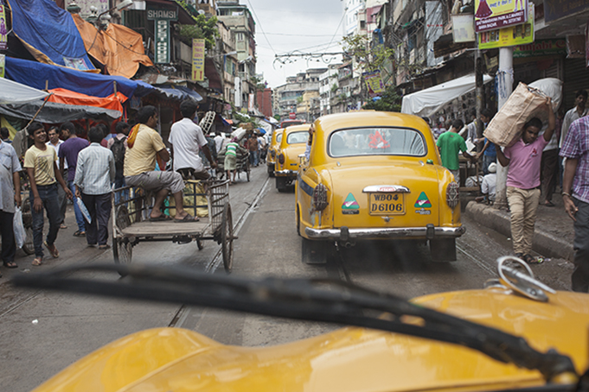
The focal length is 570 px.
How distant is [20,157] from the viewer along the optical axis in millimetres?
12670

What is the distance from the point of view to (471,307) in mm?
1905

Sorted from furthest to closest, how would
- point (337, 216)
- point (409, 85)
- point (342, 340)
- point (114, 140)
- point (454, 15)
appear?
1. point (409, 85)
2. point (454, 15)
3. point (114, 140)
4. point (337, 216)
5. point (342, 340)

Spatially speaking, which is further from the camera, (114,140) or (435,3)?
(435,3)

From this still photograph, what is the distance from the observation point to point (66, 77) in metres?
14.6

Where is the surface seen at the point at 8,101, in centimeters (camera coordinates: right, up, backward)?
(-464, 153, -949)

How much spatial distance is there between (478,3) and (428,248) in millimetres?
5582

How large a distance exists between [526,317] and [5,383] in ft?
12.0

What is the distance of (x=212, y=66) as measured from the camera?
43.0 m

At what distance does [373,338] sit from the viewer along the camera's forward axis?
160cm

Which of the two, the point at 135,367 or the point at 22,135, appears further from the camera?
the point at 22,135

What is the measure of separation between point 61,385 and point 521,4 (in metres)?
10.7

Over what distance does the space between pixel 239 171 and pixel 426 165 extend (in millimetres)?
14143

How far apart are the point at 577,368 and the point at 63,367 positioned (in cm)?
386

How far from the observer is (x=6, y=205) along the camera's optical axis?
753 centimetres

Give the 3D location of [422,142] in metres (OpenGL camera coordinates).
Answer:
(1.77, 0.73, -7.84)

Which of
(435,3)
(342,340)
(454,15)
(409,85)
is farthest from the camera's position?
(409,85)

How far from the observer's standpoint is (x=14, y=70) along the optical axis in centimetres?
1366

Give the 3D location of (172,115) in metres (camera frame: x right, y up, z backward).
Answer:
(-6.28, 4.16, -29.83)

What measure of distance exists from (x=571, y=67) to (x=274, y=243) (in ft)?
31.5

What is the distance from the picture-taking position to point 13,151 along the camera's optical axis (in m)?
7.85

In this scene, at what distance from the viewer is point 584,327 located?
1.56m

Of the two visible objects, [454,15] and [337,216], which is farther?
[454,15]
